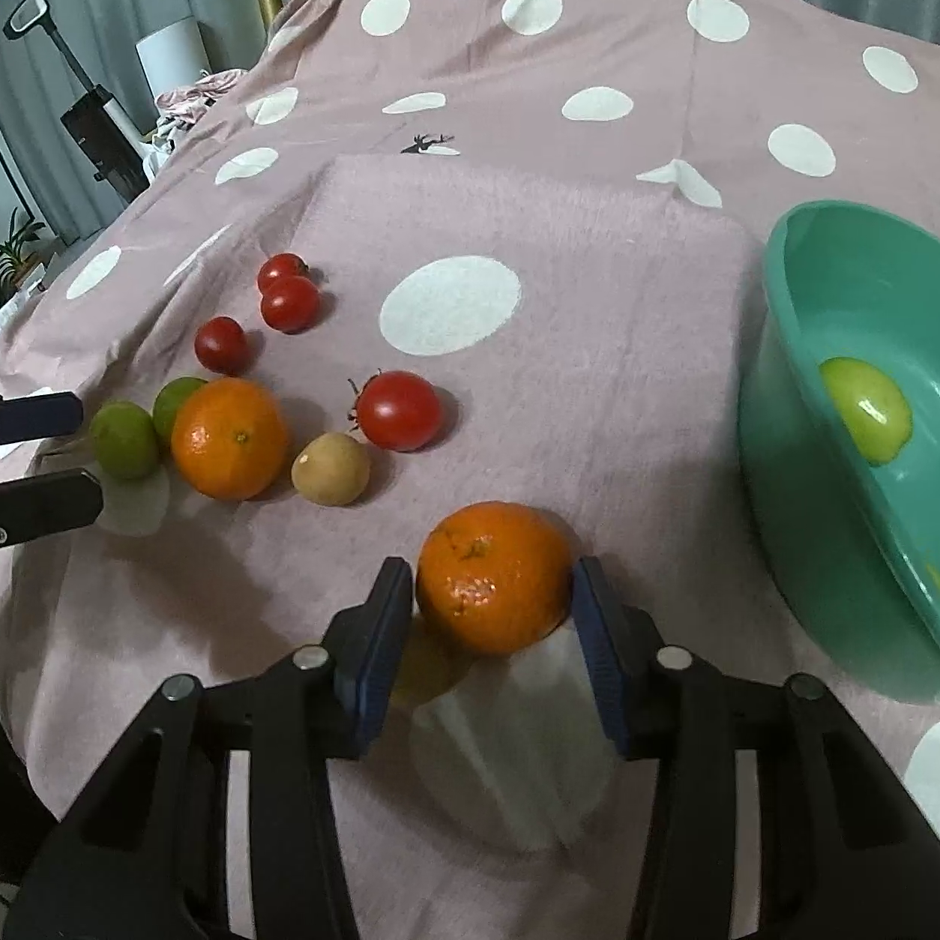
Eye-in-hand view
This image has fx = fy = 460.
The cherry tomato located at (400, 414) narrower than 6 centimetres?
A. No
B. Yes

B

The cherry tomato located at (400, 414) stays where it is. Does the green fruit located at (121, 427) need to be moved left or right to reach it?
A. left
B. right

B

